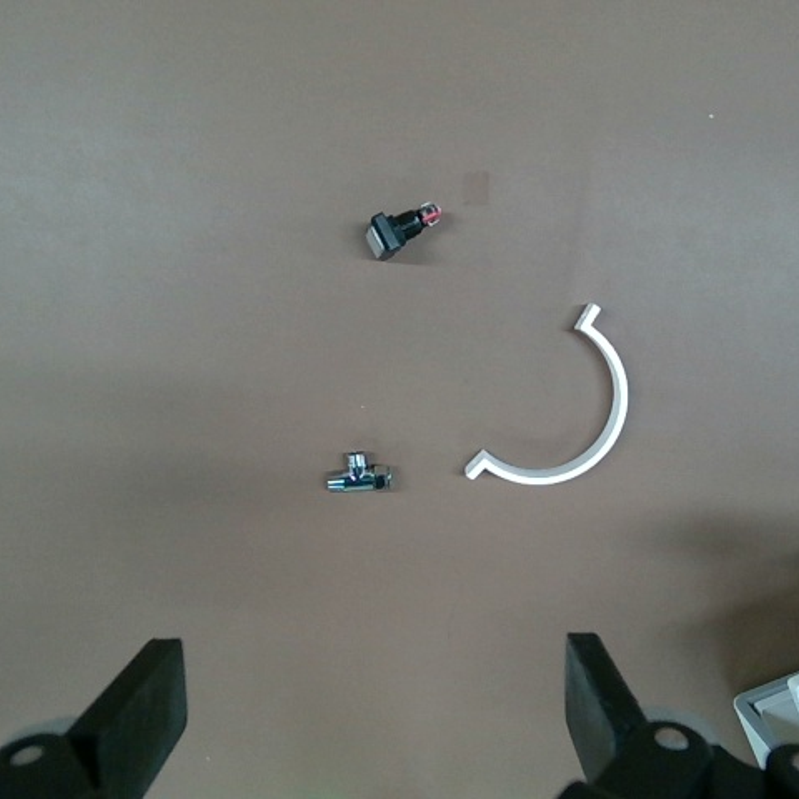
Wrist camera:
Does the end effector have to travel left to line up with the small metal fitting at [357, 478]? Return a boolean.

True

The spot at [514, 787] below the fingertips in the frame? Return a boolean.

True.

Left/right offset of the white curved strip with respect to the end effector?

0.072 m to the right.

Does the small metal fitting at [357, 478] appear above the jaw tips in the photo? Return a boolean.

True.

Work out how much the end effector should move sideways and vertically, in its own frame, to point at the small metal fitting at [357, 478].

0.049 m to the left, then 0.043 m down.

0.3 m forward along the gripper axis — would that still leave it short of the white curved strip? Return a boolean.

True

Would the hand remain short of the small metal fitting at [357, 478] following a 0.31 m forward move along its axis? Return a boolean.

True

